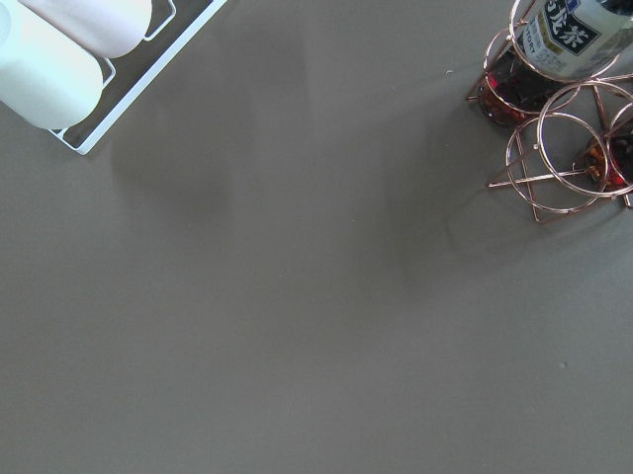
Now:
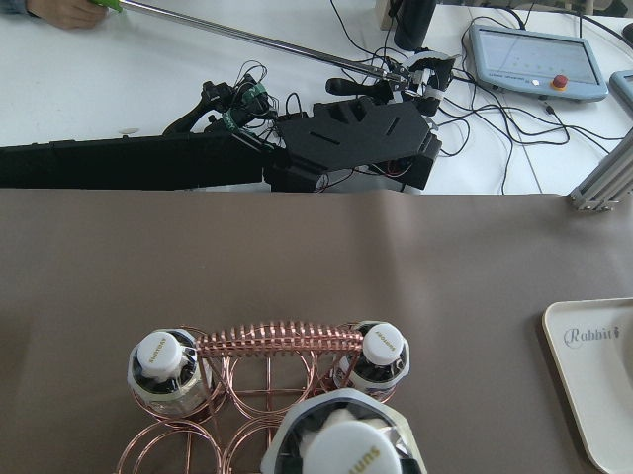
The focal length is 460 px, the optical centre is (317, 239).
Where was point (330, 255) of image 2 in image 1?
out of view
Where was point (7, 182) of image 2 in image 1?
out of view
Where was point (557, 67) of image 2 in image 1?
out of view
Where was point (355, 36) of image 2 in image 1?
out of view
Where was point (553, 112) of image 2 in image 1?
out of view
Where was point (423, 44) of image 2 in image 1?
out of view
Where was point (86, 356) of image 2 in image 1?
[358, 50]
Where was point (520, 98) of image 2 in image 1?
out of view
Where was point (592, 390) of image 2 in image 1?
out of view
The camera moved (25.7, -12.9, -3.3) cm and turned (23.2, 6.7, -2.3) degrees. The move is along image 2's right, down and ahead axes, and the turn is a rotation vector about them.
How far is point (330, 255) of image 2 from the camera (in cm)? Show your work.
Same point in image 1: out of view, so can't triangulate
Depth ≈ 65.0 cm
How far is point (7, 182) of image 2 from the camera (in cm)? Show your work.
Same point in image 1: out of view, so can't triangulate
Depth ≈ 69.8 cm
